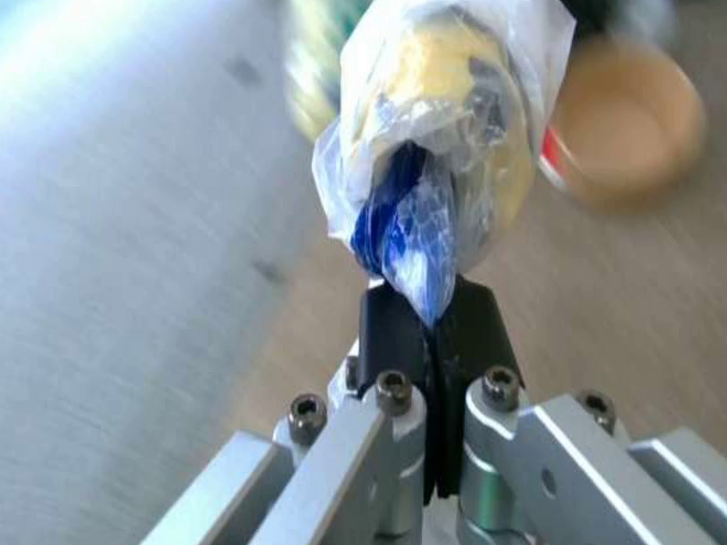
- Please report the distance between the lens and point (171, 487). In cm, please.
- 53.2 cm.
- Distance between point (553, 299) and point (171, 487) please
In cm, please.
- 48.5 cm.
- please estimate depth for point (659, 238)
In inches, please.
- 18.3 in.
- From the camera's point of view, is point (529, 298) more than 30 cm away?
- Yes.
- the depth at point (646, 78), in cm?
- 49.8 cm.
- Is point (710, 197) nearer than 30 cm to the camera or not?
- No.
